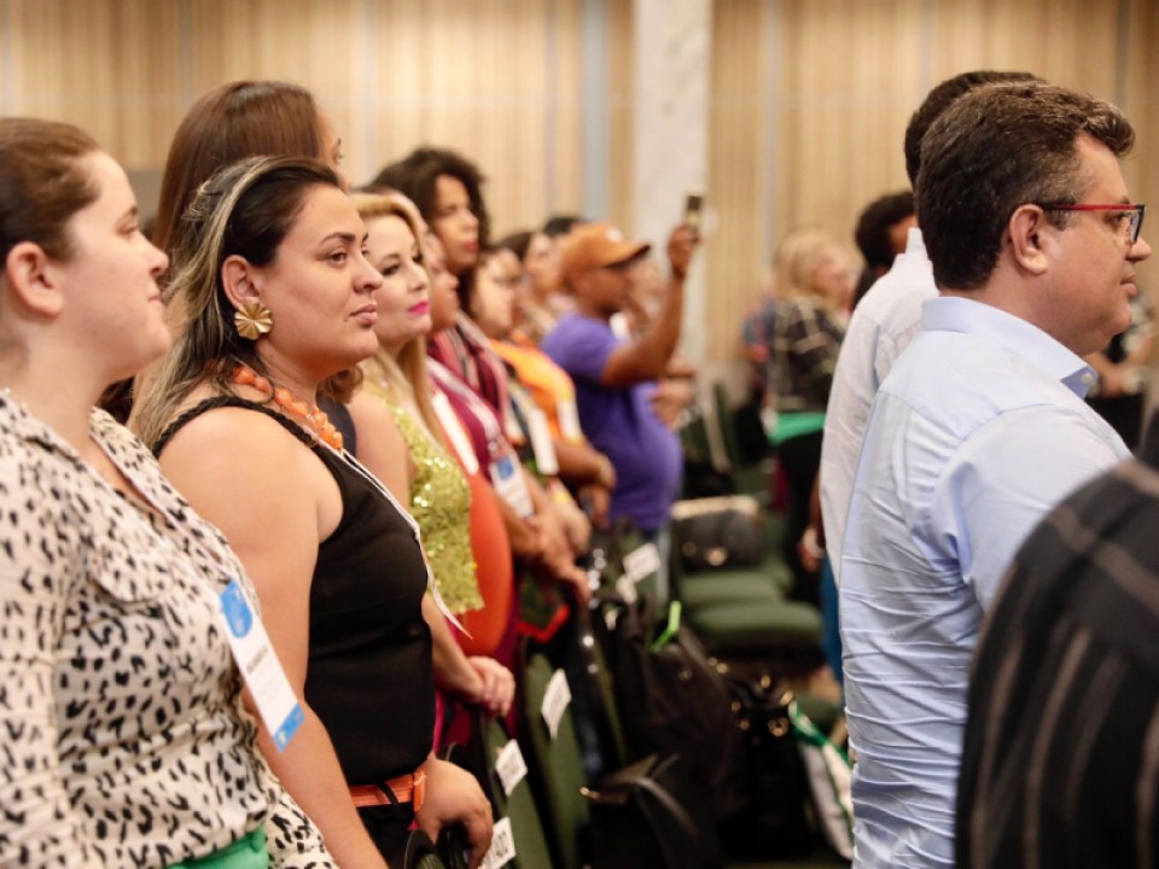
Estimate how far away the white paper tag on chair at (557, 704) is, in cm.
262.7
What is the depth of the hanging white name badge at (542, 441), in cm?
393.0
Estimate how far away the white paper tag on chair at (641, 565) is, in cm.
423.0
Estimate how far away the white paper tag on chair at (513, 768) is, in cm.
229.7
